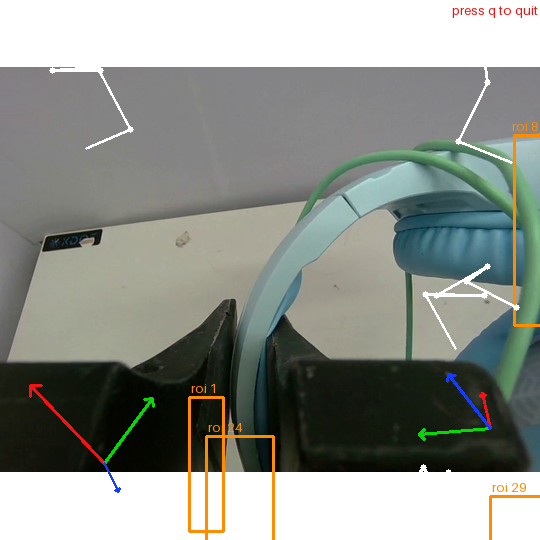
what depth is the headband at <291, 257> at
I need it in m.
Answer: 0.103 meters
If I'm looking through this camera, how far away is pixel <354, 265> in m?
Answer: 0.504 meters
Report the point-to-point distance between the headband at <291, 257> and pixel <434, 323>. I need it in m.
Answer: 0.419 meters
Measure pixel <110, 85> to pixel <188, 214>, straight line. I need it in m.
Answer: 0.245 meters
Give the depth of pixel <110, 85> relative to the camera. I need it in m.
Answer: 0.390 meters
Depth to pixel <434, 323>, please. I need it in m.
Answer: 0.449 meters
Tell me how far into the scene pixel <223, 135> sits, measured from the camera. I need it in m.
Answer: 0.463 meters
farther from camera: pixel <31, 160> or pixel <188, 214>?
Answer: pixel <188, 214>
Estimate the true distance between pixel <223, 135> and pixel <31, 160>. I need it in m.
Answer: 0.280 meters
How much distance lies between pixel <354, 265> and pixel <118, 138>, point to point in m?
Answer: 0.385 meters
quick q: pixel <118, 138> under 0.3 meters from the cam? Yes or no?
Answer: no
